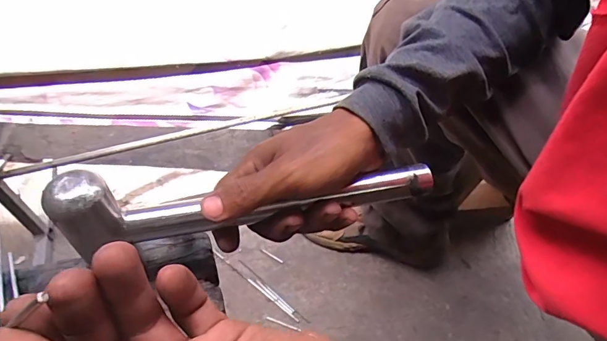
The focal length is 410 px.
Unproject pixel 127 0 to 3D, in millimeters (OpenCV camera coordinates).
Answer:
(-313, -303, 725)

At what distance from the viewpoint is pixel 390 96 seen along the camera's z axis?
11.28 inches

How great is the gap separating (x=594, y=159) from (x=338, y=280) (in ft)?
1.860

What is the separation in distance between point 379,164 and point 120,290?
207 mm

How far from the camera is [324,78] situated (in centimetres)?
73.7

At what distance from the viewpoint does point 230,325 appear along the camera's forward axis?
189mm

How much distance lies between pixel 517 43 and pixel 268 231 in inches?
9.61

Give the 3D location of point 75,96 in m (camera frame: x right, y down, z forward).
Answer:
(-0.415, -0.134, 0.742)

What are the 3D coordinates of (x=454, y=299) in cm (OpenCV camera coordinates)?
(26.5, 22.8, 71.8)

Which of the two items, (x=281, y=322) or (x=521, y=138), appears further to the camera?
(x=281, y=322)

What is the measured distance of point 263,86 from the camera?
73.6 centimetres

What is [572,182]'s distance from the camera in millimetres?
223

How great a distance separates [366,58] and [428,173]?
0.229 metres

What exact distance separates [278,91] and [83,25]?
1.367ft

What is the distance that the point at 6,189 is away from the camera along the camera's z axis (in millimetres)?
645

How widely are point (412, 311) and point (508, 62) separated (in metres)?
0.500

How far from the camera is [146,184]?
2.790 ft

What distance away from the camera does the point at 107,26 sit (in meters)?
0.798

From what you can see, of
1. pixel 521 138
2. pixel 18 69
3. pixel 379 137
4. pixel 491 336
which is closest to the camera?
pixel 379 137

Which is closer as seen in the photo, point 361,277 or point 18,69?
point 361,277

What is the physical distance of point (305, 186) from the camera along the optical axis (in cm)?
26.6

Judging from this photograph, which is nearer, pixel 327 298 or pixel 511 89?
pixel 511 89

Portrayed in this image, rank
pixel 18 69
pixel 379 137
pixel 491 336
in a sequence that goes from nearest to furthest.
1. pixel 379 137
2. pixel 491 336
3. pixel 18 69
